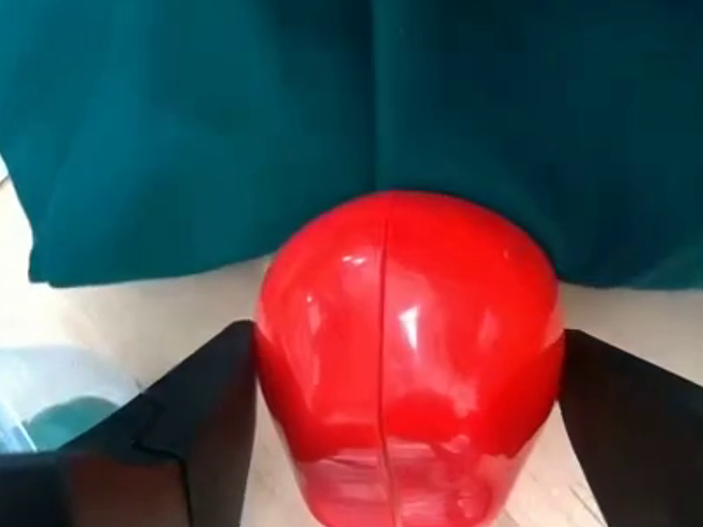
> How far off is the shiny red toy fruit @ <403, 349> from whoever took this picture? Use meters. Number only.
0.084
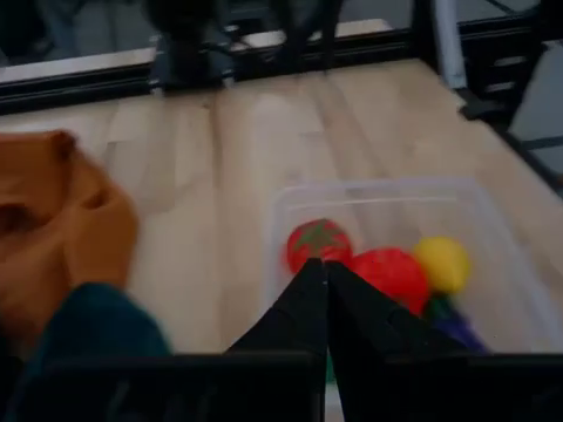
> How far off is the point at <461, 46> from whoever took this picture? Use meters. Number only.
0.604
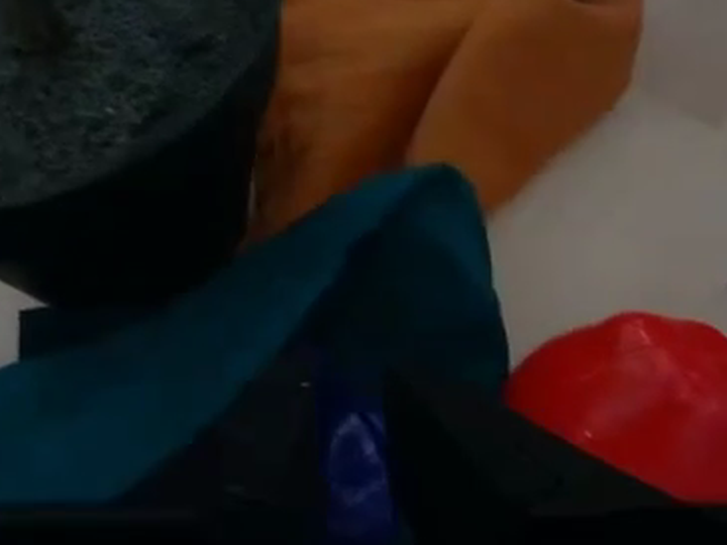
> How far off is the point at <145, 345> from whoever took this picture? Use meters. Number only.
0.154
